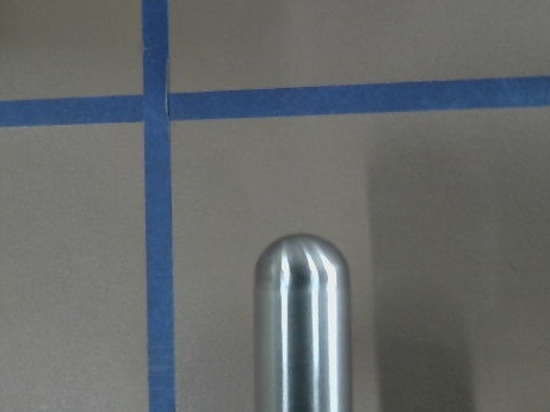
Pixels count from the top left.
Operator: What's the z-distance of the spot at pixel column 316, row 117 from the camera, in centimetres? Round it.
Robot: That's 19 centimetres.
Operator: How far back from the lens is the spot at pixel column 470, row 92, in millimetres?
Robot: About 182 millimetres from the camera.
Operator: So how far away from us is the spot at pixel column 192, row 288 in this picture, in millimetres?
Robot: Its depth is about 196 millimetres.
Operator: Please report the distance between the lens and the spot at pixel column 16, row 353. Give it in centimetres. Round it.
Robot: About 21 centimetres from the camera.
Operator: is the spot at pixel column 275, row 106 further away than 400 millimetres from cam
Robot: no
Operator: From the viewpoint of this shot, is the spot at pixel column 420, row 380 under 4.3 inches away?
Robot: no
